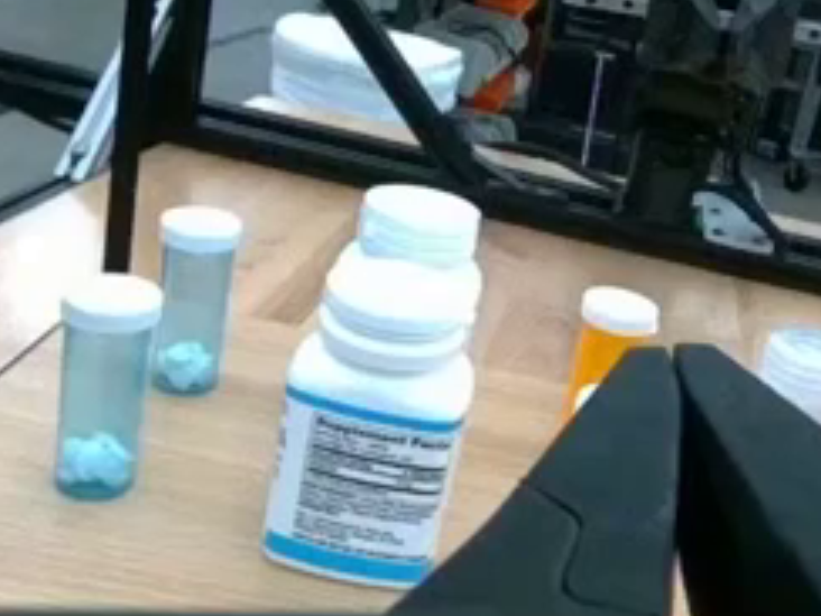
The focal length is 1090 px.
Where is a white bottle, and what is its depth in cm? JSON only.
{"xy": [378, 375], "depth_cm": 28.1}
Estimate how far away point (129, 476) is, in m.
0.32
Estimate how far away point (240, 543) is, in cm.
31.0
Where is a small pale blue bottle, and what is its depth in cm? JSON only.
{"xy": [109, 308], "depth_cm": 29.8}
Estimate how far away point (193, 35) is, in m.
0.77
